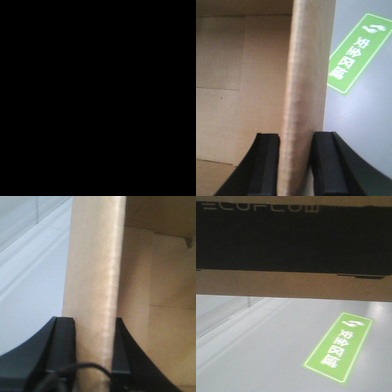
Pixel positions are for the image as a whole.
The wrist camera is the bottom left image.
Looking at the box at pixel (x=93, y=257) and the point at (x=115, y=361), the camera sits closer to the point at (x=115, y=361).
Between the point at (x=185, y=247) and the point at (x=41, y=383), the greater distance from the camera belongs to the point at (x=185, y=247).
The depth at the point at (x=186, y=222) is 32.8 cm.
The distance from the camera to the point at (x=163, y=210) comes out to 29.2 cm.
